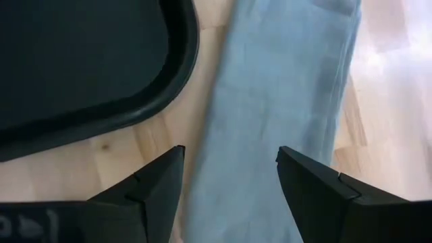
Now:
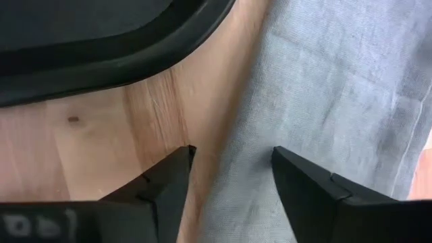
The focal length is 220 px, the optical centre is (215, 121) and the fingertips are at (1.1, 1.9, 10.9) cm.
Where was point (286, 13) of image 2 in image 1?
[225, 73]
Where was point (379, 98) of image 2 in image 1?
[298, 117]
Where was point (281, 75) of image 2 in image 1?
[228, 110]
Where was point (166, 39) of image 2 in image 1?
[157, 98]
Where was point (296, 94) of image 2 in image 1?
[241, 122]
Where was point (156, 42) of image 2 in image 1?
[151, 100]
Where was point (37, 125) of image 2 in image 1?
[84, 152]
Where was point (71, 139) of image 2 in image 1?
[104, 158]
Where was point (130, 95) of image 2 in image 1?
[138, 130]
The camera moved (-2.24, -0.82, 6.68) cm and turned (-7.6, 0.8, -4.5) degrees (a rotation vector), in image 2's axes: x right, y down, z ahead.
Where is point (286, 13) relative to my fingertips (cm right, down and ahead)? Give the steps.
In image 1: (225, 73)
Lens distortion: small
Without the rotation = (225, 73) rotated by (7.6, -0.8, 4.5) degrees = (227, 42)
Shift in x = 227 − 286 = -59 px
Pixels from centre = 227 − 215 = 12 px
Depth = (focal length × move right − pixels from centre × move ahead) ÷ shift = (220 × (-2.24) − 12 × 6.68) ÷ (-59) = (-492.8 − 80.16) ÷ (-59) = -572.96 ÷ (-59) = 9.7 cm
Right of the camera = (x − centre x) × depth ÷ focal length = (286 − 215) × 9.7 ÷ 220 = 3.1 cm
Down from the camera = (y − centre y) × depth ÷ focal length = (13 − 121) × 9.7 ÷ 220 = -4.8 cm
From the fingertips = (right, down, depth) − fingertips = (3.1, -4.8, 9.7) − (1.1, 1.9, 10.9) = (2.0, -6.7, -1.2) cm
If I closed now, would that point be between the fingertips? no
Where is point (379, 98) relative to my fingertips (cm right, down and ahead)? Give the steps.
In image 1: (298, 117)
Lens distortion: small
Without the rotation = (298, 117) rotated by (7.6, -0.8, 4.5) degrees = (296, 94)
Shift in x = 296 − 379 = -83 px
Pixels from centre = 296 − 215 = 81 px
Depth = (focal length × move right − pixels from centre × move ahead) ÷ shift = (220 × (-2.24) − 81 × 6.68) ÷ (-83) = (-492.8 − 541.08) ÷ (-83) = -1033.88 ÷ (-83) = 12.5 cm
Right of the camera ≈ 9.5 cm
Down from the camera ≈ -1.3 cm
From the fingertips = (right, down, depth) − fingertips = (9.5, -1.3, 12.5) − (1.1, 1.9, 10.9) = (8.4, -3.2, 1.6) cm
If I closed now, would that point be between the fingertips? no
